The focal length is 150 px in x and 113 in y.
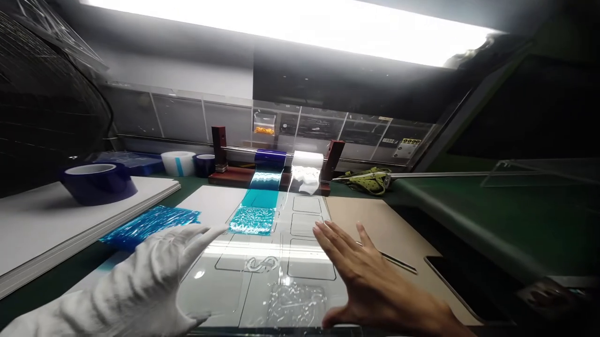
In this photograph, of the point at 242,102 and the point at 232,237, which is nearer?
the point at 232,237

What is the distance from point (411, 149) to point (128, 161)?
4.610 ft

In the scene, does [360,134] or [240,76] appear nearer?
[240,76]

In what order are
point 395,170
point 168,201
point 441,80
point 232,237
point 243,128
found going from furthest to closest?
point 243,128
point 395,170
point 441,80
point 168,201
point 232,237

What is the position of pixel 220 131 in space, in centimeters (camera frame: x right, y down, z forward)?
(-32.2, -20.2, 60.6)

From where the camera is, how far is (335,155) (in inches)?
25.50

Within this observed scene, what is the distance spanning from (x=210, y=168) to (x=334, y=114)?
0.673 meters

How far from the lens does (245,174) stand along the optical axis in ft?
2.288

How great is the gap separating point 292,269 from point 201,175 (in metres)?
0.654

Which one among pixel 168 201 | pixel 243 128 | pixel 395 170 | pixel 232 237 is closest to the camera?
pixel 232 237

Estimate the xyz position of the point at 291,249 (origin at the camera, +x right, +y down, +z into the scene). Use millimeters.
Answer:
(-17, 296, 399)

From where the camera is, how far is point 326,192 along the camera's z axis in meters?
0.699

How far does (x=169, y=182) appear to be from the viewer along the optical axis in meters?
0.599

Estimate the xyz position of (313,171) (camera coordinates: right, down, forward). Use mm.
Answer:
(68, 18, 638)

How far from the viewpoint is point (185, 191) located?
1.982ft

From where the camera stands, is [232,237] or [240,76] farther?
[240,76]

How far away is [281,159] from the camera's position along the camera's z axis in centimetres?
65.0

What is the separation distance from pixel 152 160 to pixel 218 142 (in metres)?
0.376

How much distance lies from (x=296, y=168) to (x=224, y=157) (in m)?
0.345

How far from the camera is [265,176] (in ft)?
2.141

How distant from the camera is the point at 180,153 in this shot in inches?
27.69

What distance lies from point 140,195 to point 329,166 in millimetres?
732

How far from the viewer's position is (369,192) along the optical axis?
30.31 inches
